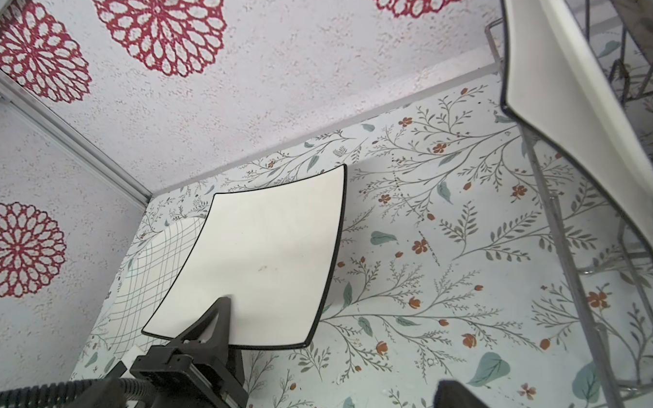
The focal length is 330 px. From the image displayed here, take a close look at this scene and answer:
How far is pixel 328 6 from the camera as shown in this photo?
18.38 inches

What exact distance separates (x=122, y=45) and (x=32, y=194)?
346 millimetres

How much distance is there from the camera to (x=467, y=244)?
1.157 ft

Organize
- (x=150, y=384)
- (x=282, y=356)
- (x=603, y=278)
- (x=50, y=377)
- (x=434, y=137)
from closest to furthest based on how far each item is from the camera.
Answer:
(x=150, y=384)
(x=603, y=278)
(x=282, y=356)
(x=434, y=137)
(x=50, y=377)

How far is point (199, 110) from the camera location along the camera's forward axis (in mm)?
602

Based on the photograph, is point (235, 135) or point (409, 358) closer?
point (409, 358)

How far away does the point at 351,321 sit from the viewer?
1.167 ft

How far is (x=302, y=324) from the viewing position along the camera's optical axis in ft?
0.98

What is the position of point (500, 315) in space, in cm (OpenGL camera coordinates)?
(14.7, -9.1, -30.4)

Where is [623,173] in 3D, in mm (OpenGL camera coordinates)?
(142, 14, -182)

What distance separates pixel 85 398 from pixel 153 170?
0.76 meters

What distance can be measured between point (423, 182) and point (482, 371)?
20.4cm

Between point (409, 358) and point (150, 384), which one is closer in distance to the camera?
point (150, 384)

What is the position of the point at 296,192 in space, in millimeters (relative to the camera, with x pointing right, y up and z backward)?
(-42, 14, -425)

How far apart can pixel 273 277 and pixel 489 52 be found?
42.2 cm

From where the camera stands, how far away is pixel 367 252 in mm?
397

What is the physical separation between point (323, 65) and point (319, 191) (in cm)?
22.9

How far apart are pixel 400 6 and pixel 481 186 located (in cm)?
25.7

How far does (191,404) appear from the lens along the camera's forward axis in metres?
0.24

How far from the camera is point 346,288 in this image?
382 millimetres

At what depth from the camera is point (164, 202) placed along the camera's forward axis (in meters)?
0.71

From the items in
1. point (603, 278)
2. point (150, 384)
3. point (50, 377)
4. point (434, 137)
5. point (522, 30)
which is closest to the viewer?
point (522, 30)

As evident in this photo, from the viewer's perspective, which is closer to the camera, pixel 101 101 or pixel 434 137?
pixel 434 137
